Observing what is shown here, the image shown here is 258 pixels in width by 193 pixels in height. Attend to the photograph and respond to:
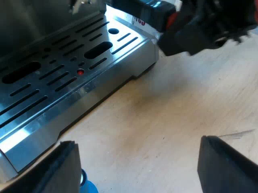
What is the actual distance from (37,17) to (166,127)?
0.816 ft

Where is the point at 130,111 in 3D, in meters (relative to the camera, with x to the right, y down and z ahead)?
(-0.002, 0.015, 0.382)

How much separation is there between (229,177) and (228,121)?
0.33 meters

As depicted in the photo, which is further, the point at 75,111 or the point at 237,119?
the point at 237,119

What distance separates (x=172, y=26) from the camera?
262 mm

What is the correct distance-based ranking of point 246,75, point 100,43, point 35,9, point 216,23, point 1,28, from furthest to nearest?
point 246,75, point 100,43, point 35,9, point 1,28, point 216,23

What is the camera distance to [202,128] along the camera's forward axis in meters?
0.38

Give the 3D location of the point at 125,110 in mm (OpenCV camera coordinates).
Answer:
(-11, 12, 383)

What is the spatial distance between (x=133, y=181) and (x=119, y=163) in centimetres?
3.1

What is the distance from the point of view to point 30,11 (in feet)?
1.12

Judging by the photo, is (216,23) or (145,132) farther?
(145,132)

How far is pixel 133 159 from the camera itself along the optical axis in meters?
0.33

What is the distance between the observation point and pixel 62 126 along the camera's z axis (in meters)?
0.31

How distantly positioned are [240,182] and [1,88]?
30.7 cm

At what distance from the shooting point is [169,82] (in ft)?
1.44

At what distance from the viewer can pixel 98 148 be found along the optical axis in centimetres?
33.3

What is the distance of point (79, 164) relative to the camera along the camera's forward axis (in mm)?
119

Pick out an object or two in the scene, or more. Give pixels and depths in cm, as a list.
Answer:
- bare wooden table (161,120): 37.8 cm
- blue tamper (88,187): 24.2 cm
- espresso machine (28,24): 35.1 cm
